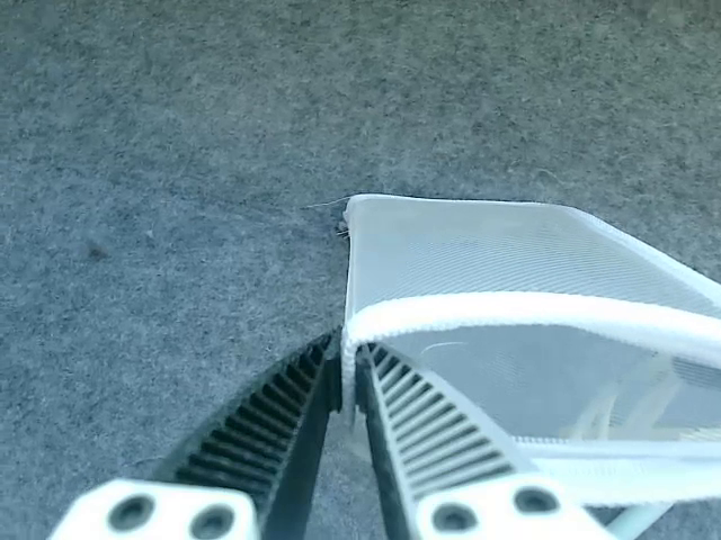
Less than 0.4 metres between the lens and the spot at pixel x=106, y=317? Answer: Yes.
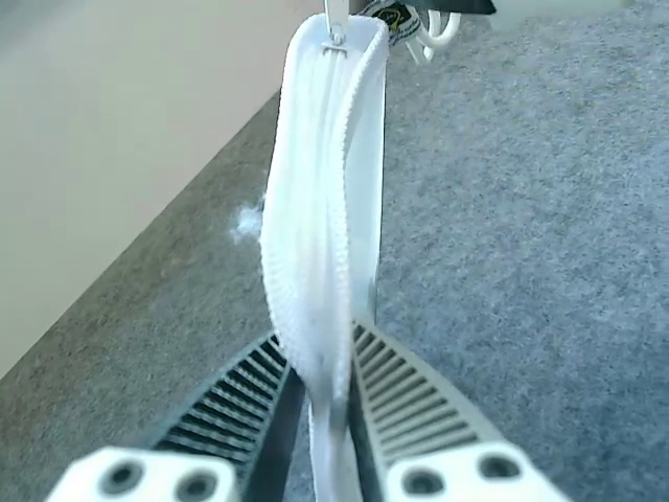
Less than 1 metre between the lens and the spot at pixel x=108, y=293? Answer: Yes.
